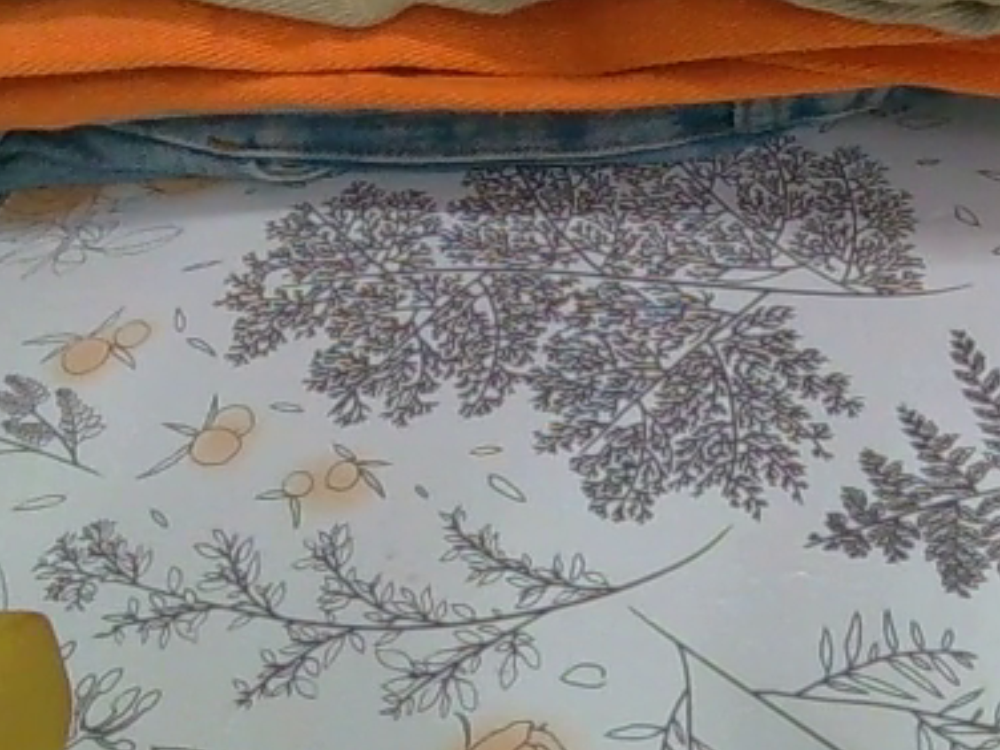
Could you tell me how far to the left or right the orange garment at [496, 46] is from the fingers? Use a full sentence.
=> The side offset from the fingertips to the orange garment at [496, 46] works out to 1.5 centimetres to the left.
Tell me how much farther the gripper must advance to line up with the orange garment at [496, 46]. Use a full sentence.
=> The approach-axis offset between the TCP and the orange garment at [496, 46] is 14.2 centimetres.
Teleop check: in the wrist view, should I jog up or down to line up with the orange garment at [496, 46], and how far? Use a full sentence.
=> On the wrist cam picture, the orange garment at [496, 46] is away from where the fingers aim, vertically, by 2.1 centimetres up.
